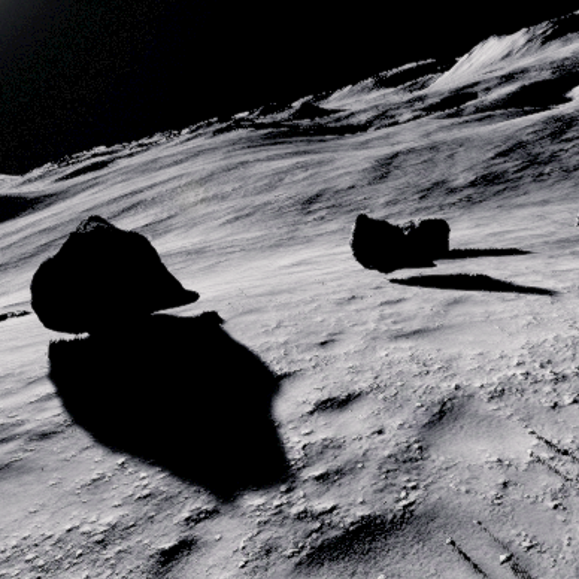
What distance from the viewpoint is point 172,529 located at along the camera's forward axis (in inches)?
149

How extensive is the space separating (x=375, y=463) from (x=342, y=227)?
30402 mm

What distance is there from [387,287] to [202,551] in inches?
324

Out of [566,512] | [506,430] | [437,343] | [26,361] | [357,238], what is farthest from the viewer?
[357,238]

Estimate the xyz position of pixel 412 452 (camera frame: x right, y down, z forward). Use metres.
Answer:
(1.08, 1.44, 4.20)

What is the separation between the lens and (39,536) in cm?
392

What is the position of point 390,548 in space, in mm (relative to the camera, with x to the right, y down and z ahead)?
(686, 1759, 3245)

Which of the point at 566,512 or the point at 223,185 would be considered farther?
the point at 223,185

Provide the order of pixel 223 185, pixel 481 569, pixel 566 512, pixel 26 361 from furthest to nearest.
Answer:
pixel 223 185
pixel 26 361
pixel 566 512
pixel 481 569

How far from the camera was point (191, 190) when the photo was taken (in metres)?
76.1

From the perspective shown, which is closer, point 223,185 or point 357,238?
point 357,238

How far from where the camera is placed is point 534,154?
4414 cm

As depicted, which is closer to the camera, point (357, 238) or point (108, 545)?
point (108, 545)

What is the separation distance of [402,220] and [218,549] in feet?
105

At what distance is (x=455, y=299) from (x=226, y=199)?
5392cm

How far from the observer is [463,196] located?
3723 centimetres

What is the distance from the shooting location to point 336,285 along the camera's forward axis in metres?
12.4

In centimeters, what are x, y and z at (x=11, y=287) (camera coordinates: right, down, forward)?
(-2898, -25, 4958)

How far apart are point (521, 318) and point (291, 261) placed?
16152 millimetres

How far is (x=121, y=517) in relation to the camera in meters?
4.01

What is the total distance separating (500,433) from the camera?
426 centimetres

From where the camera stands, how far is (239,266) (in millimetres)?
24364

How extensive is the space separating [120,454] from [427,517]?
312cm
